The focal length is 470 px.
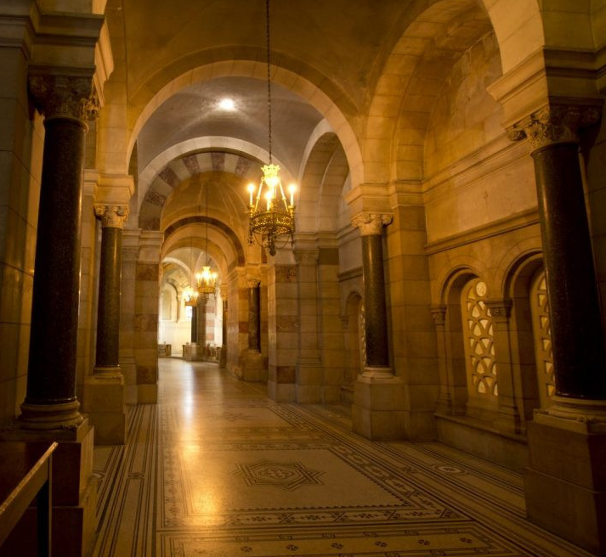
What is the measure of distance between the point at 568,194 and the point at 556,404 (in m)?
1.69

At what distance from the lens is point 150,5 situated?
6120mm

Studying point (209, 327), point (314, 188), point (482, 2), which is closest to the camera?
point (482, 2)

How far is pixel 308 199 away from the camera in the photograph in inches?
426

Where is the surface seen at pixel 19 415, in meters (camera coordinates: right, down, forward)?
(-1.87, 0.91, 3.10)

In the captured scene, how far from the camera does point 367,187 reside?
7416mm

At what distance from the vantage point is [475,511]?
4030mm

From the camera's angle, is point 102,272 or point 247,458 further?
point 102,272

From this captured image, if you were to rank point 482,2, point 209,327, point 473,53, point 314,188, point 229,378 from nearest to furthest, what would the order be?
1. point 482,2
2. point 473,53
3. point 314,188
4. point 229,378
5. point 209,327

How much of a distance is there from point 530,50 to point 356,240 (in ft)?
19.4

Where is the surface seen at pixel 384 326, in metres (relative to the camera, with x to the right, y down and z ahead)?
(1.26, 0.75, 7.33)

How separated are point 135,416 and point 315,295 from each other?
4.55 metres

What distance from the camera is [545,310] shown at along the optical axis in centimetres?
548

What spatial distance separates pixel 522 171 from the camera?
544 cm

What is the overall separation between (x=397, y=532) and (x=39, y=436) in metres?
2.64

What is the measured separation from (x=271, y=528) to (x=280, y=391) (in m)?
7.23

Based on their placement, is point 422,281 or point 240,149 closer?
point 422,281

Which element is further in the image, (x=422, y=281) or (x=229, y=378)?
(x=229, y=378)

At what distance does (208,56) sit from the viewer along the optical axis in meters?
7.35

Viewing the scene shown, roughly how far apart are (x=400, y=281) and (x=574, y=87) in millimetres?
3776

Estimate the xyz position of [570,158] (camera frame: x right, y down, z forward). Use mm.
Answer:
(2205, -990, 3904)

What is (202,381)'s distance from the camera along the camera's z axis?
50.4 ft

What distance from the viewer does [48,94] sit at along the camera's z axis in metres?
3.38
